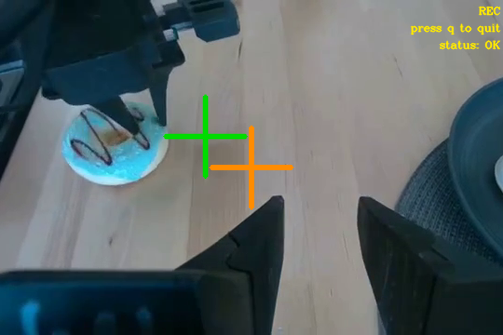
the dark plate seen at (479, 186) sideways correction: 0.14 meters right.
